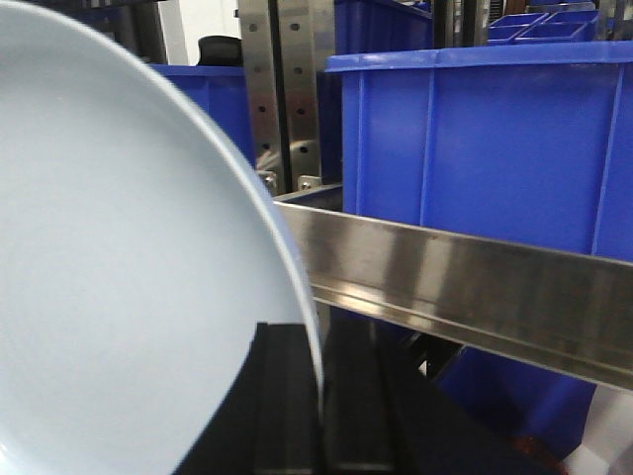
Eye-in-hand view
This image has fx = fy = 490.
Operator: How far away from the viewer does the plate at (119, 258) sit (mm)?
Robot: 141 mm
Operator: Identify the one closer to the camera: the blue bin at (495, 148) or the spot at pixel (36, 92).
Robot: The spot at pixel (36, 92)
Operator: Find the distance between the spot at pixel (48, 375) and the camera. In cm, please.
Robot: 16.2 cm
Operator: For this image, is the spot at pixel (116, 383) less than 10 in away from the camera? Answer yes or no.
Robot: Yes
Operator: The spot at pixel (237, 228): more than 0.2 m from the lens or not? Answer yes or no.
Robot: No
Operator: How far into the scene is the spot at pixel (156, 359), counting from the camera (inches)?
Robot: 5.8 in
